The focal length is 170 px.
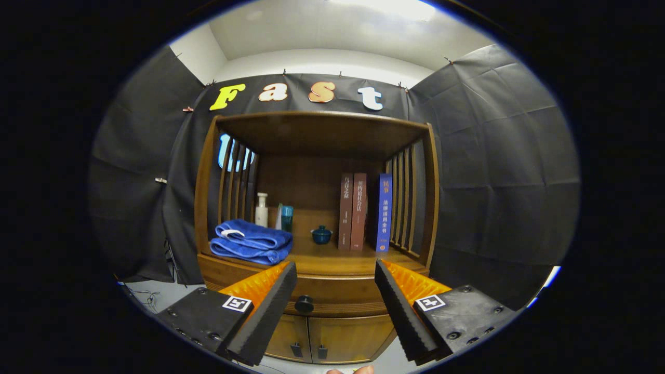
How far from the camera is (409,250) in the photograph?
1.327 feet

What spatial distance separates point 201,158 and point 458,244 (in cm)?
108.5

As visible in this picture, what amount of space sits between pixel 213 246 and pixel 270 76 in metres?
1.433

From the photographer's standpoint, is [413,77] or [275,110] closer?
[275,110]

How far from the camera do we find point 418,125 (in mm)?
331

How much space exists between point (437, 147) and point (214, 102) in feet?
5.515

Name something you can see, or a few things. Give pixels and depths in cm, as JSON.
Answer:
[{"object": "wooden cabinet", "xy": [311, 249], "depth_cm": 47.1}, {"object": "countertop", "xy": [332, 259], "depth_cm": 39.4}]

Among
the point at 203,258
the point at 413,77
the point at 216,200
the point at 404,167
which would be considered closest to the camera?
the point at 203,258

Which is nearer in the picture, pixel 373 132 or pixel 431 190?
pixel 431 190

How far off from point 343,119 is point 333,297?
0.441 m

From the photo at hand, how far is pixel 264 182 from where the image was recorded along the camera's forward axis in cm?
63.6

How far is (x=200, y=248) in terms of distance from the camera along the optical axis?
27.6 cm

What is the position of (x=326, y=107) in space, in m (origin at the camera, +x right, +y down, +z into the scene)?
(-0.071, -0.662, 1.004)

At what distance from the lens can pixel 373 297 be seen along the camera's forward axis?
0.304 meters

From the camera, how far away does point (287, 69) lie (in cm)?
102.2

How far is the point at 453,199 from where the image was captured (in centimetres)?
74.6

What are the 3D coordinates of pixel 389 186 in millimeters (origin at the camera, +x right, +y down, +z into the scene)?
(154, -26, 478)

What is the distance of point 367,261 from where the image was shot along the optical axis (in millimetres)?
391
